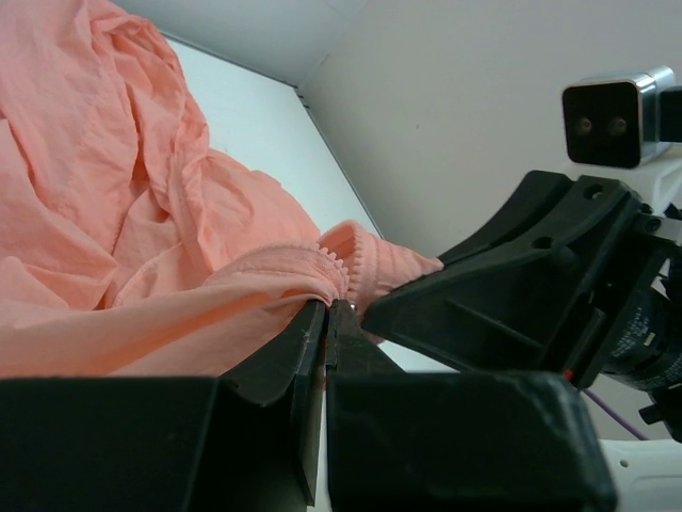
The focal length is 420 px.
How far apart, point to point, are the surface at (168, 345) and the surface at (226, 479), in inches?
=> Somewhere around 4.5 inches.
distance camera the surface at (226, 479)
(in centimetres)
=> Somewhere near 4.1 centimetres.
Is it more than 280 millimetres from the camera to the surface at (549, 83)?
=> Yes
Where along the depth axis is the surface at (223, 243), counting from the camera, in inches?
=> Roughly 15.7 inches from the viewpoint.
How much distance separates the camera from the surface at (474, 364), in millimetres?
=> 178 millimetres.
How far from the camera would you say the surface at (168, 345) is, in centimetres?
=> Its depth is about 14.4 centimetres.
